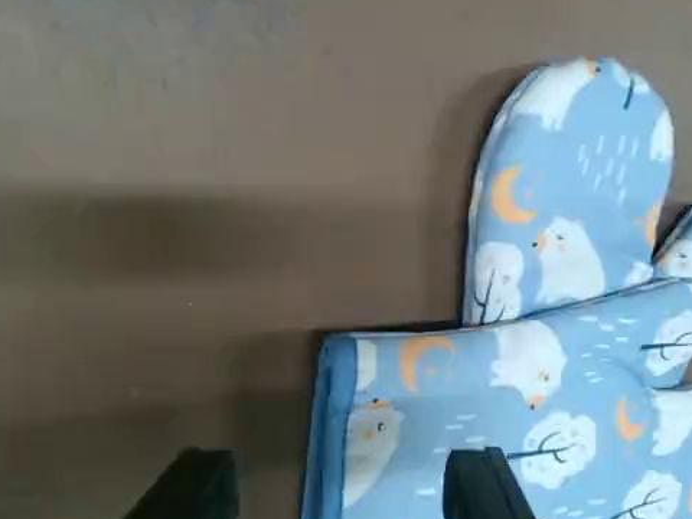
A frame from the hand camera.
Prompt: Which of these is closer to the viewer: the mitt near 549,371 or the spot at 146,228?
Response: the spot at 146,228

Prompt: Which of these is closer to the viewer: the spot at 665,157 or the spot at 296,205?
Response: the spot at 296,205

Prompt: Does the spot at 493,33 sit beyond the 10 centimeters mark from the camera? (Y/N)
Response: Y

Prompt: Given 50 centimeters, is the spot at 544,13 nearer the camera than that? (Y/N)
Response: Y

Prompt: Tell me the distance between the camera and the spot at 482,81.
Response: 23.1 centimeters

